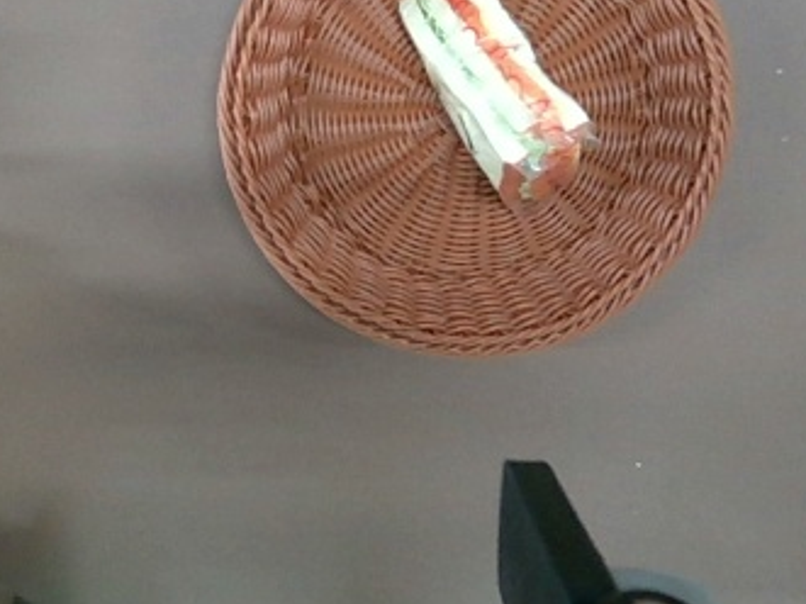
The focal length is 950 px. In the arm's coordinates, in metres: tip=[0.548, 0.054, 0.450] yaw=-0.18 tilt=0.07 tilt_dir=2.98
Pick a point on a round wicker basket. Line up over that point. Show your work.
Round wicker basket: pixel (317, 137)
Where the gripper would land: (325, 139)
Offset right in the image ≈ -0.004 m
Offset up in the image ≈ 0.001 m
Image right, in the arm's axes = (cos(yaw), sin(yaw)) = (cos(-0.18), sin(-0.18)) = (0.984, -0.179)
Image up, in the arm's axes = (-sin(yaw), cos(yaw)) = (0.179, 0.984)
Move = offset right × image right + offset up × image up = -0.004 × (0.984, -0.179) + 0.001 × (0.179, 0.984) = (-0.004, 0.002) m
New position = tip + move = (0.548, 0.054) + (-0.004, 0.002) = (0.544, 0.056) m
Length of the move = √((-0.004)² + 0.002²) = 0.004 m
Lined up before moving (within 0.02 m)? 0.004 < 0.02, so yes
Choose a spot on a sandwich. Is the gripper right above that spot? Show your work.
Sandwich: pixel (493, 79)
Where the gripper would land: (325, 139)
Offset right in the image ≈ 0.092 m
Offset up in the image ≈ 0.043 m
Image right, in the arm's axes = (cos(yaw), sin(yaw)) = (cos(-0.18), sin(-0.18)) = (0.984, -0.179)
Image up, in the arm's axes = (-sin(yaw), cos(yaw)) = (0.179, 0.984)
Move = offset right × image right + offset up × image up = 0.092 × (0.984, -0.179) + 0.043 × (0.179, 0.984) = (0.098, 0.026) m
New position = tip + move = (0.548, 0.054) + (0.098, 0.026) = (0.646, 0.080) m
Length of the move = √(0.098² + 0.026²) = 0.101 m
Lined up (within 0.02 m)? 0.101 ≥ 0.02, so no
